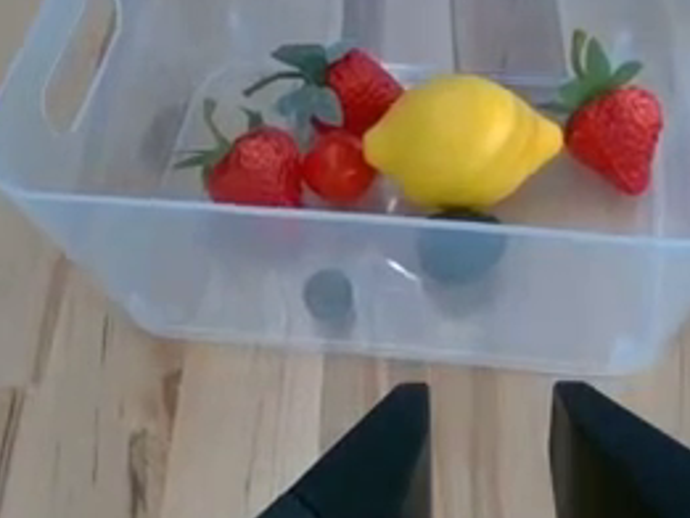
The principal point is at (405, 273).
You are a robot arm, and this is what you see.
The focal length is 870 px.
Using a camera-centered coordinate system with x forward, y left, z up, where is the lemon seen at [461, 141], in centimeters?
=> (26.7, -1.2, 4.1)
